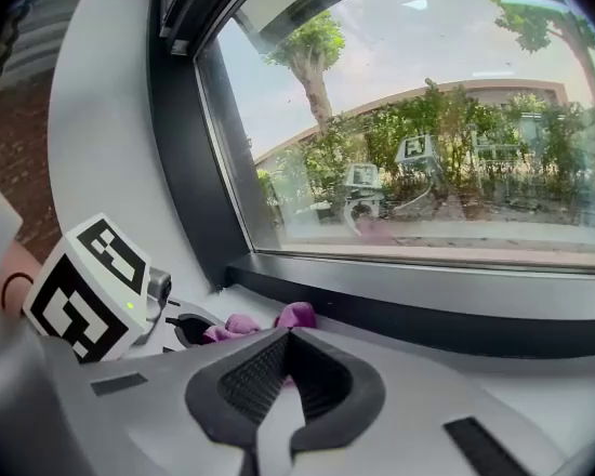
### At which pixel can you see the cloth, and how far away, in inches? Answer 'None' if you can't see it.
(296, 317), 7.2 inches

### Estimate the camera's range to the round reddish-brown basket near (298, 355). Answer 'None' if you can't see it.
None

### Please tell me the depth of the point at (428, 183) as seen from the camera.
6.3 inches.

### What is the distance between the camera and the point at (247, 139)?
12.5 inches.

